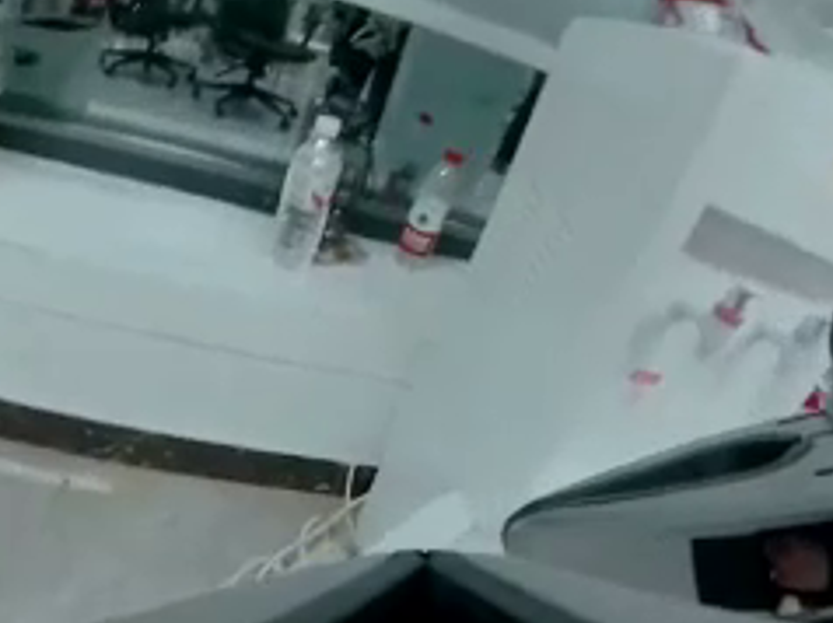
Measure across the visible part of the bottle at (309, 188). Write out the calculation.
Actual span ≈ 22.3 cm
Edge pixels: (287, 267), (331, 116)
Span in pixels = √((331 − 287)² + (267 − 116)²) = 157 px
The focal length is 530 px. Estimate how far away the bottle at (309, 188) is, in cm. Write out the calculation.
Distance = focal length × actual span / span in pixels = 530 × 22.3 / 157 = 75.3 cm
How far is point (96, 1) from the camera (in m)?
0.791
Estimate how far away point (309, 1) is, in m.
0.848
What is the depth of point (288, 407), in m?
0.789
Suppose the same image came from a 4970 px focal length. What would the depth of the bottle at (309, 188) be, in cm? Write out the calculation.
Distance = focal length × actual span / span in pixels = 4970 × 22.3 / 157 = 705.9 cm
